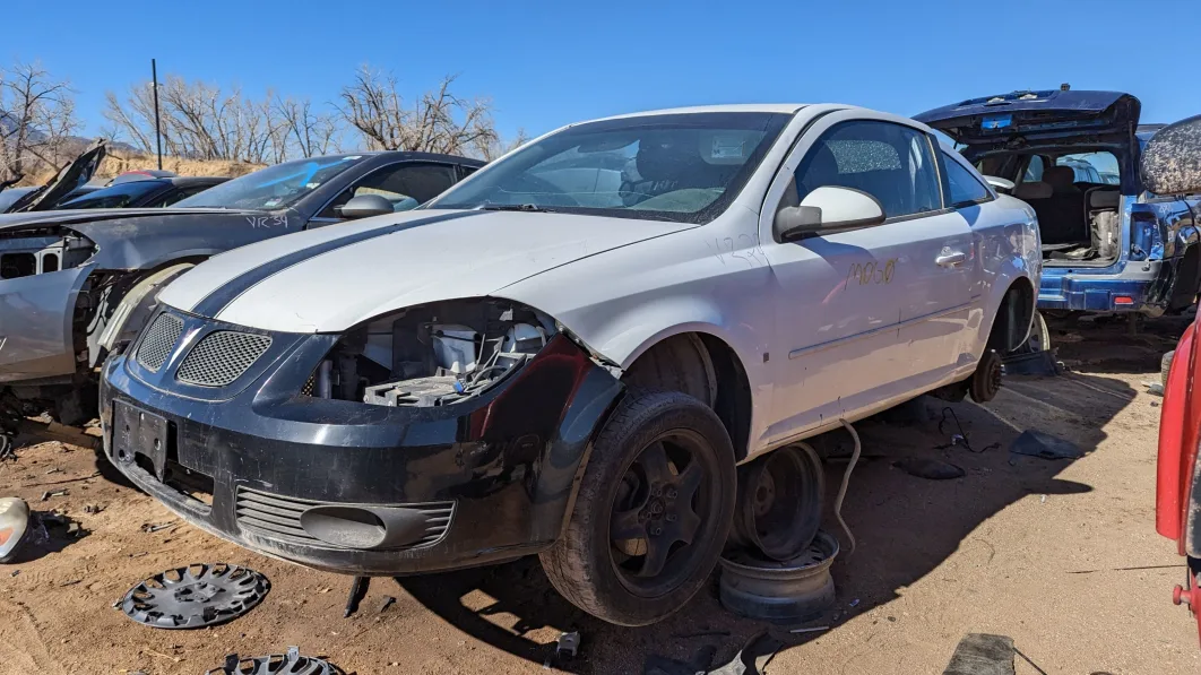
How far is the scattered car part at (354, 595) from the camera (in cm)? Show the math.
Endpoints: (363, 576), (347, 617)
True size: about 15.7 cm
Size in pixels = sqrt((363 - 347)^2 + (617 - 576)^2) = 44 px
Focal length: about 880 px
Distance from the camera = focal length * true size / size in pixels = 880 * 15.7 / 44 = 314.0 cm
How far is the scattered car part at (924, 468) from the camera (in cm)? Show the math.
Endpoints: (892, 463), (965, 474)
True size: about 39.4 cm
Size in pixels = sqrt((965 - 892)^2 + (474 - 463)^2) = 74 px
Distance from the camera = focal length * true size / size in pixels = 880 * 39.4 / 74 = 468.5 cm
